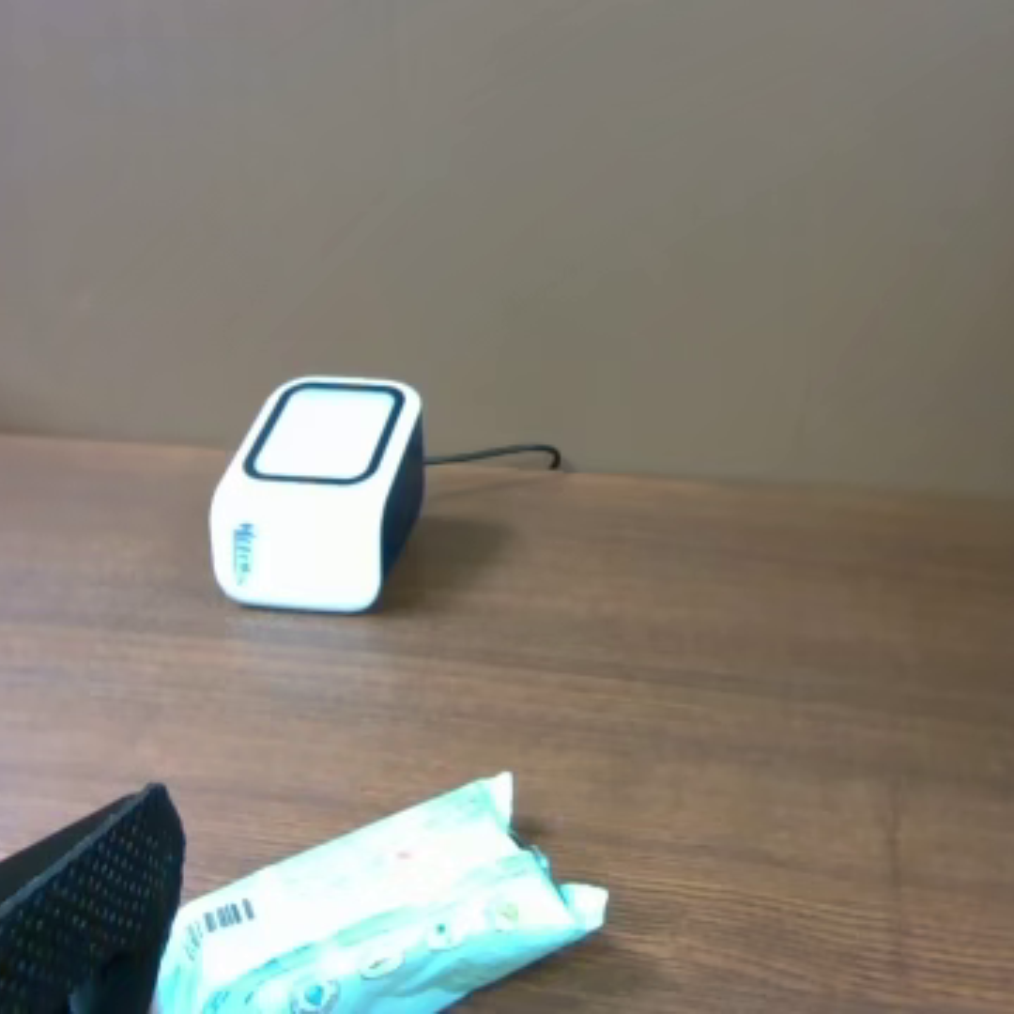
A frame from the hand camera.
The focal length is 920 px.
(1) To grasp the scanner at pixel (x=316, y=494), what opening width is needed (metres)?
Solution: about 0.102 m
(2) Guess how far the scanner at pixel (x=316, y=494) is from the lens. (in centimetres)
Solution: about 45.3 cm
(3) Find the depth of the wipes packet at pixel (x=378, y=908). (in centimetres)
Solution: about 26.6 cm
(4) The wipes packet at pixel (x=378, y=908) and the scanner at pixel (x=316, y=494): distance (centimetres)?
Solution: about 23.8 cm
